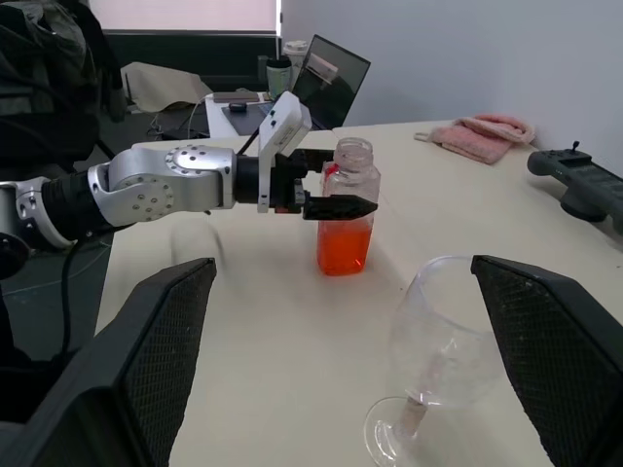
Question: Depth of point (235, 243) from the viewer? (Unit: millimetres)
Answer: Close to 484 millimetres.

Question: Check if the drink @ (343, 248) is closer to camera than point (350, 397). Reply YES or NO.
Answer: NO

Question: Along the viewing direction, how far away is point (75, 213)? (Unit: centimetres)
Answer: About 34.7 centimetres from the camera.

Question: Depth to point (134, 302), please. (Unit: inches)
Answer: I'd estimate 2.8 inches.

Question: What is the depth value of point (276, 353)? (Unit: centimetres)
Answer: About 36.2 centimetres.

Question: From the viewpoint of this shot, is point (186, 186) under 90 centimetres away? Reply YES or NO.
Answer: YES

